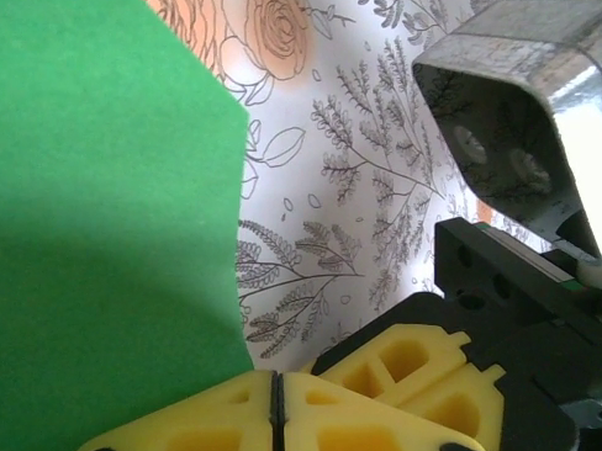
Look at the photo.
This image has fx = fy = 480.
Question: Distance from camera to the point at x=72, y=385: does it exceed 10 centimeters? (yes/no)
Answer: No.

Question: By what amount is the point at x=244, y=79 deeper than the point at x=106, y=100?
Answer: Approx. 3.7 centimeters.

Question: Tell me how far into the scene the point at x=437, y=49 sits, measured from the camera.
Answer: Approx. 9.8 centimeters.

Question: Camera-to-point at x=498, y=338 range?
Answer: Approx. 11.4 centimeters.

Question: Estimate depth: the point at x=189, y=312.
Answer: Approx. 9.1 centimeters.

